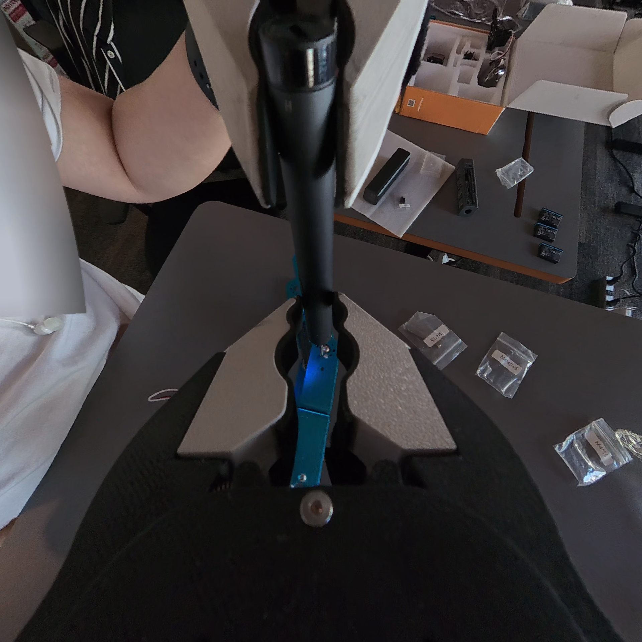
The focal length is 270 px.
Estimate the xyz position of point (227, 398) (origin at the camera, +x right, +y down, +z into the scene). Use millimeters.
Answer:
(-27, 22, 77)

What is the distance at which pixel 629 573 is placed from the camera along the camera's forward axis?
22.8 cm

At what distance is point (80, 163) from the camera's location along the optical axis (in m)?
0.266

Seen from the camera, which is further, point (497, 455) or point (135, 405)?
point (135, 405)

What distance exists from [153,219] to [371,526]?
1.260 m

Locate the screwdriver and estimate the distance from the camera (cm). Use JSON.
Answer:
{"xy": [309, 225], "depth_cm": 9.5}

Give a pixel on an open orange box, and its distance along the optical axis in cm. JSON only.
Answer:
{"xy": [462, 90], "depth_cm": 82.7}

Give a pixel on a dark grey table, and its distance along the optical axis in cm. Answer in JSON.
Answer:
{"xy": [225, 278], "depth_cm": 31.8}

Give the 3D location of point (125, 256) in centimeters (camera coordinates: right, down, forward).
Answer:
(-104.7, -34.5, 144.6)

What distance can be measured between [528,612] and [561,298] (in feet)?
1.207

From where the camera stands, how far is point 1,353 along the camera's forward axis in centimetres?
22.3

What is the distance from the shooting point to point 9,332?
8.96 inches

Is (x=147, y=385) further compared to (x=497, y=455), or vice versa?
(x=147, y=385)

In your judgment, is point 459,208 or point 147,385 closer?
point 147,385

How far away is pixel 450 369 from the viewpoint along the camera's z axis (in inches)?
11.15

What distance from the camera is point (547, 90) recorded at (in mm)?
706

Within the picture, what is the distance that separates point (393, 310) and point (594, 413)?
220 mm

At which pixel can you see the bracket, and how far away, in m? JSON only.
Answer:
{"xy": [312, 434], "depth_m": 0.179}

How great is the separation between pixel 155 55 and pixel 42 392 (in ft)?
3.204

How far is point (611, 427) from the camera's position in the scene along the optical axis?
0.264m

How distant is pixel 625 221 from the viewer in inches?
61.26
